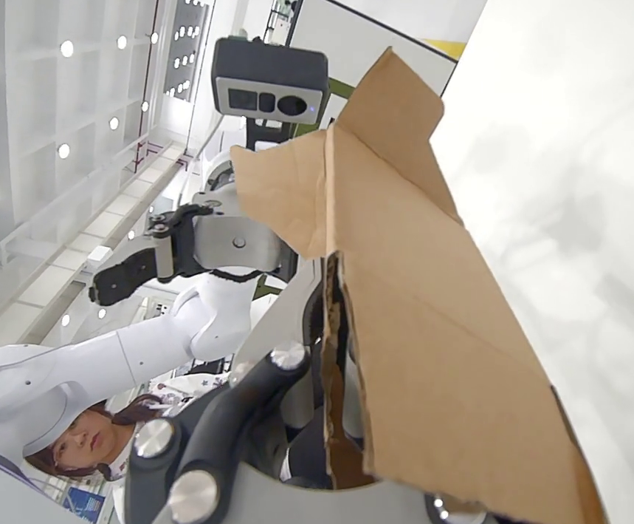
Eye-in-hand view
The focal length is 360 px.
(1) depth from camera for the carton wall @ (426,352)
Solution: I'd say 0.07 meters.
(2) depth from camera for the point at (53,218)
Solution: I'd say 5.33 meters.
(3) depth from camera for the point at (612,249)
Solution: I'd say 0.23 meters.
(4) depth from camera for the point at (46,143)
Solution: I'd say 4.85 meters.
